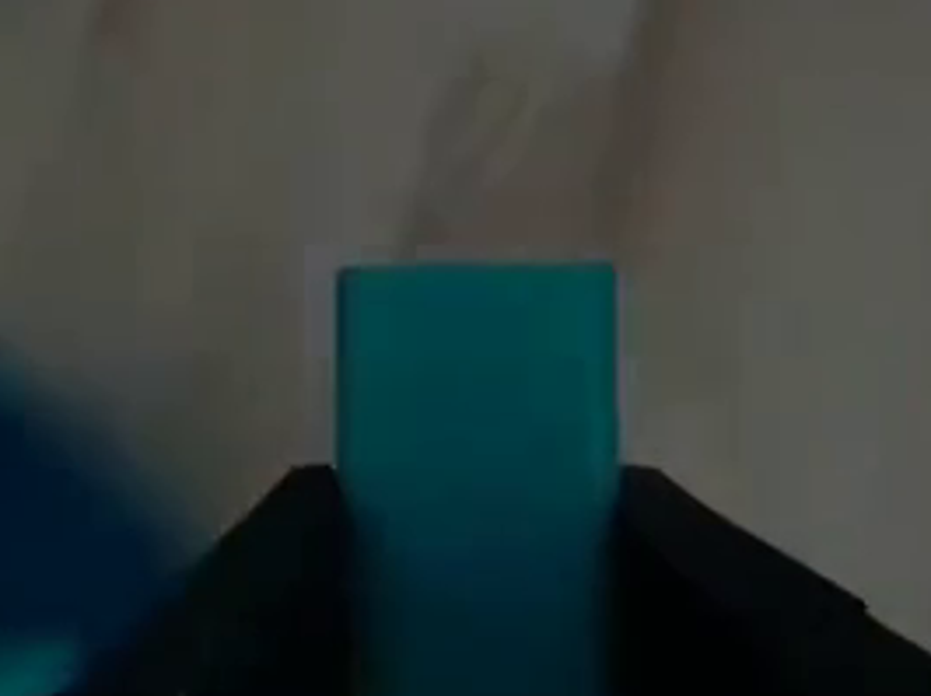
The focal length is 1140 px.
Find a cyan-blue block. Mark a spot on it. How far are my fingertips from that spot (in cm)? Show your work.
Where the fingertips would meet: at (480, 512), depth ≈ 10.9 cm
Cyan-blue block: at (474, 368), depth ≈ 9.4 cm
Ahead = object depth - fingertip depth = 9.4 - 10.9 = -1.5 cm
Right of the fingertips ≈ -0.2 cm
Down from the fingertips ≈ -1.4 cm
Straight-line distance = √(ahead² + right² + down²) = √((-1.5)² + (-0.2)² + (-1.4)²) = 2.1 cm
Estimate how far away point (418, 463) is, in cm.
9.4
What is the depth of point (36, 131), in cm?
29.0
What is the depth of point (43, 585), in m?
0.255
